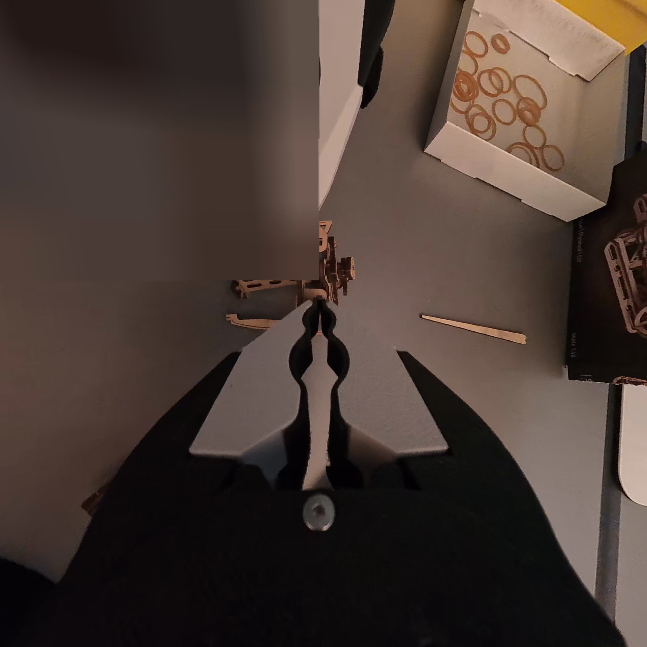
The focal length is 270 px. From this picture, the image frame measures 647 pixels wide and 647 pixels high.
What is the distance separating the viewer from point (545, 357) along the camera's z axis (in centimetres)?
25.0

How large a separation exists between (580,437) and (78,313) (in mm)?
413

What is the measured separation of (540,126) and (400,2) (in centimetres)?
18.5

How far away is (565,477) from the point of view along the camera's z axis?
23.9cm

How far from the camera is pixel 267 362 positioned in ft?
0.30

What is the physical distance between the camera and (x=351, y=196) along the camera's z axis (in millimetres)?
227

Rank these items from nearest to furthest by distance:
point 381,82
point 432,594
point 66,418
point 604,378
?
1. point 432,594
2. point 66,418
3. point 604,378
4. point 381,82

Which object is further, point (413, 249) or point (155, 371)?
point (413, 249)

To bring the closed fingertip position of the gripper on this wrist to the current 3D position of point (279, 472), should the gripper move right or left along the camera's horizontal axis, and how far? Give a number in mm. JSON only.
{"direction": "left", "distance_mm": 29}

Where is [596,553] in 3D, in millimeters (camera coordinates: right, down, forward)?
(238, 201, 236)

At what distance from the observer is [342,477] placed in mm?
194

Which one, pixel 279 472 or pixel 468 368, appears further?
pixel 468 368

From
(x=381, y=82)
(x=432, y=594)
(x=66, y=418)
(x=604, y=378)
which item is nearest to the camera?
(x=432, y=594)

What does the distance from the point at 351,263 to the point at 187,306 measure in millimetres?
117

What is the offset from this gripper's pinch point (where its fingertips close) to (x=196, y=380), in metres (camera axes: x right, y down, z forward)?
(-0.085, 0.052, 0.031)

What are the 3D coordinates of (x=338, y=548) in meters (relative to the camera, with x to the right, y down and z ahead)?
(0.003, 0.038, 0.046)

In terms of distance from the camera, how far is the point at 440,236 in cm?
24.1

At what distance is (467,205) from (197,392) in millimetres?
274

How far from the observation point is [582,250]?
0.858 ft

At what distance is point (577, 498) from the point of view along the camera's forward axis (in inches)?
9.41

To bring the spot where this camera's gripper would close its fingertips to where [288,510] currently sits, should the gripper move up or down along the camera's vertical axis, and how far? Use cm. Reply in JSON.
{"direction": "down", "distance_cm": 4.8}

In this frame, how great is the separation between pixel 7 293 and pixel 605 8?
1.797 feet

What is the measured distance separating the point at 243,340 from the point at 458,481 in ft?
0.53

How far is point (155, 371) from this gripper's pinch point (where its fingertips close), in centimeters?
12.1

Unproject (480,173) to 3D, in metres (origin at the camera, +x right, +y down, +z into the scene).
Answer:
(0.144, -0.138, 0.250)

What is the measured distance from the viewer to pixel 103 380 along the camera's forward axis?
17.2 centimetres
